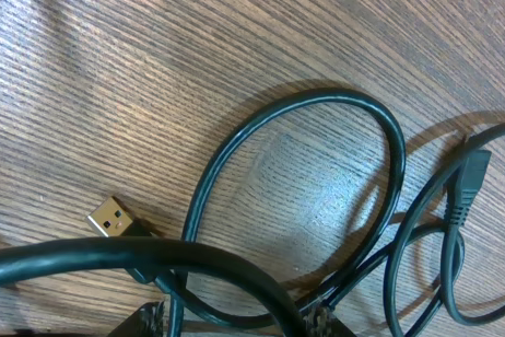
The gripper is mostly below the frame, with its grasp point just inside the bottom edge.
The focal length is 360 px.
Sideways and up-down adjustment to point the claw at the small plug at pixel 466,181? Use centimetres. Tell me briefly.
It needs 11.0cm to the right and 0.5cm up.
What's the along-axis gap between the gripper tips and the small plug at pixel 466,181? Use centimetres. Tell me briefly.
8.6cm from the fingertips.
